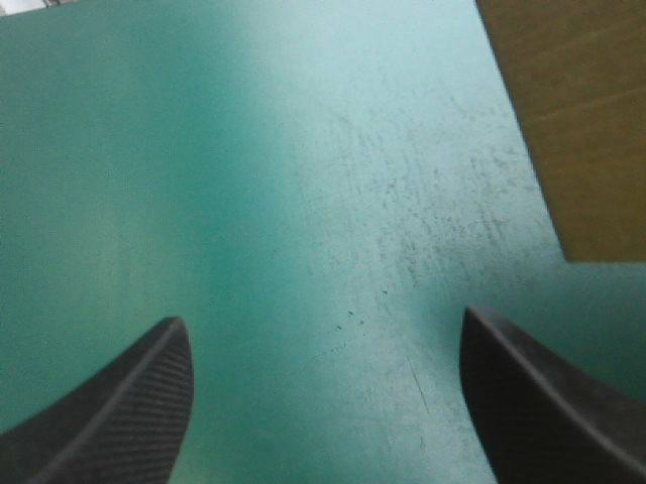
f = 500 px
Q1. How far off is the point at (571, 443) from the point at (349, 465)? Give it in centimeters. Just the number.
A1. 27.6

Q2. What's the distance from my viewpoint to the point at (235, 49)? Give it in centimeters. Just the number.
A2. 51.5

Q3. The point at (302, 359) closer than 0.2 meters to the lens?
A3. no

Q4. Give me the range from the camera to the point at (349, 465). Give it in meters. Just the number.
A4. 0.317

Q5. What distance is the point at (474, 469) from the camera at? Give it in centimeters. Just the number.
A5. 30.7

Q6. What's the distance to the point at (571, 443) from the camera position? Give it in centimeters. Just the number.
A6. 7.1

